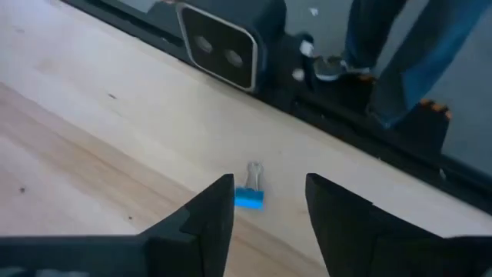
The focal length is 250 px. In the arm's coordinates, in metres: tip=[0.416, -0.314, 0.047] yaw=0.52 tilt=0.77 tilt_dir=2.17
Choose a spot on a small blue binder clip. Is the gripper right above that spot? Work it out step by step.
Small blue binder clip: at (249, 195)
Where the gripper would land: (270, 195)
Error right in the image ≈ -0.012 m
Error up in the image ≈ 0.000 m
Image right, in the arm's axes = (cos(yaw), sin(yaw)) = (cos(0.52), sin(0.52)) = (0.868, 0.497)
Image up, in the arm's axes = (-sin(yaw), cos(yaw)) = (-0.497, 0.868)
Move = error right × image right + error up × image up = -0.012 × (0.868, 0.497) + 0.000 × (-0.497, 0.868) = (-0.010, -0.006) m
Goal = tip + move = (0.416, -0.314) + (-0.010, -0.006) = (0.406, -0.320) m
Distance to move = √((-0.010)² + (-0.006)²) = 0.012 m
Lined up (within 0.02 m)? 0.012 < 0.02, so yes
